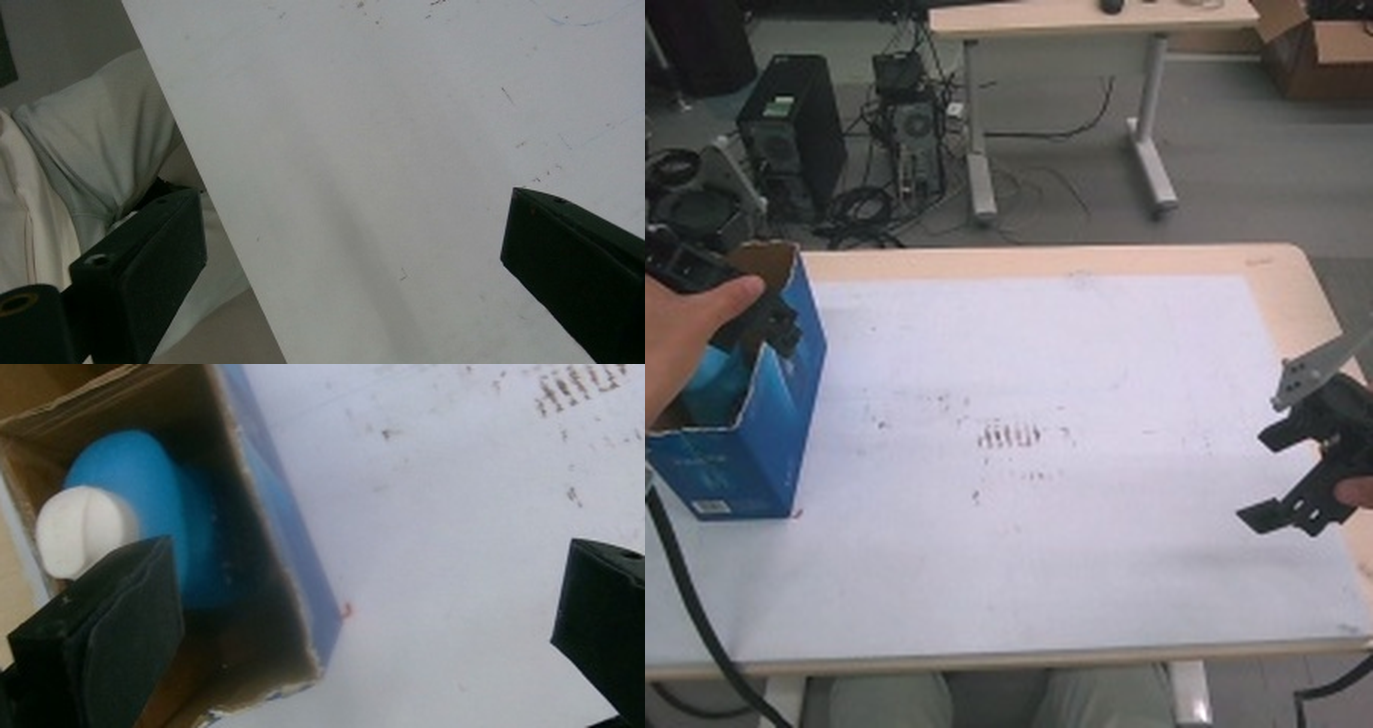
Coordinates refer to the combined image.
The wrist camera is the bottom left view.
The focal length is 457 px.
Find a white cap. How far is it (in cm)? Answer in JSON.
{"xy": [135, 528], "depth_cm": 17.0}
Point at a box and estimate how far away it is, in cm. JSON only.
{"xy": [284, 552], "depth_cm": 18.5}
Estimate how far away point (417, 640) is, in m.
0.34
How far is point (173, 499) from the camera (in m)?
0.19
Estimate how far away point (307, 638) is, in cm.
17.9
